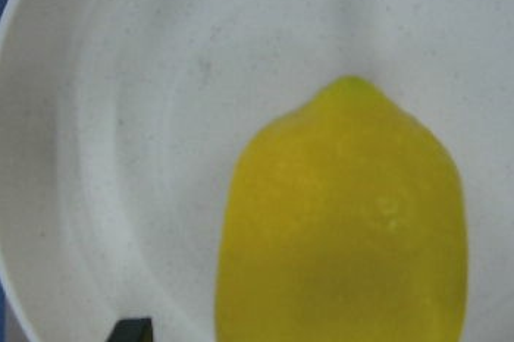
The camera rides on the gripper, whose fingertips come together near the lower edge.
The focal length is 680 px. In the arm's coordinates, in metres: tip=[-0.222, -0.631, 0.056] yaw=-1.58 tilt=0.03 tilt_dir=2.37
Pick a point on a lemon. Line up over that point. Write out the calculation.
Lemon: pixel (341, 282)
Where the gripper would land: (357, 331)
Gap right in the image ≈ -0.004 m
Gap up in the image ≈ 0.022 m
Image right, in the arm's axes = (cos(yaw), sin(yaw)) = (cos(-1.58), sin(-1.58)) = (-0.009, -1.000)
Image up, in the arm's axes = (-sin(yaw), cos(yaw)) = (1.000, -0.009)
Move = gap right × image right + gap up × image up = -0.004 × (-0.009, -1.000) + 0.022 × (1.000, -0.009) = (0.022, 0.004) m
Goal = tip + move = (-0.222, -0.631) + (0.022, 0.004) = (-0.200, -0.627) m
Length of the move = √(0.022² + 0.004²) = 0.022 m
Lined up before the move (within 0.02 m)? 0.022 ≥ 0.02, so no
